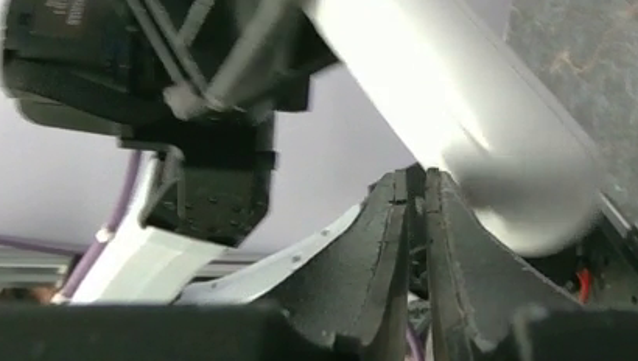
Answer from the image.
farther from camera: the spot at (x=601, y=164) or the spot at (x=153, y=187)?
spot at (x=153, y=187)
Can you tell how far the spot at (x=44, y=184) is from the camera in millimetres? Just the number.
770
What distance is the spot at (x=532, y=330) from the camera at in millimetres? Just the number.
37
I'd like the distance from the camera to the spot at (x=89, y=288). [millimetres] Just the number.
463
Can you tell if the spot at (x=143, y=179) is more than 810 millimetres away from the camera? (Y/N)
N
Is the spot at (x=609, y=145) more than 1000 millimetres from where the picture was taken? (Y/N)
N
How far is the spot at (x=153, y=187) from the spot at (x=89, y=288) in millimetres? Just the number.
119
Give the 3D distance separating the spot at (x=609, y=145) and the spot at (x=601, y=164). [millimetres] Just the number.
334
